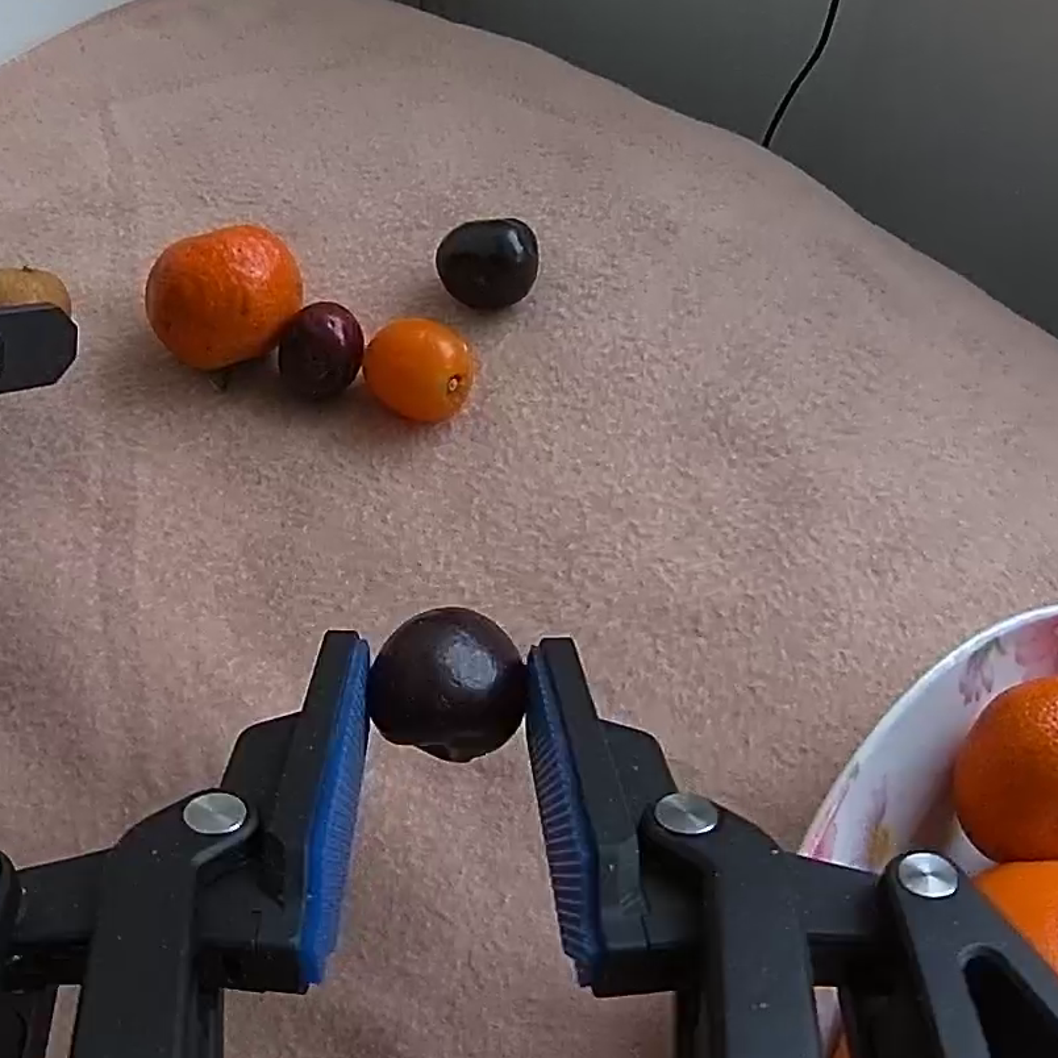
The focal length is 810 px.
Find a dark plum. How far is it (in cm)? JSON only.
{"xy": [448, 700], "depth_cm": 11.4}
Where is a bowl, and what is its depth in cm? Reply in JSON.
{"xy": [908, 744], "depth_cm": 12.6}
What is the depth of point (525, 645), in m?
0.169
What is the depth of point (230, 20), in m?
0.328
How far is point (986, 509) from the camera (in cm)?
18.8
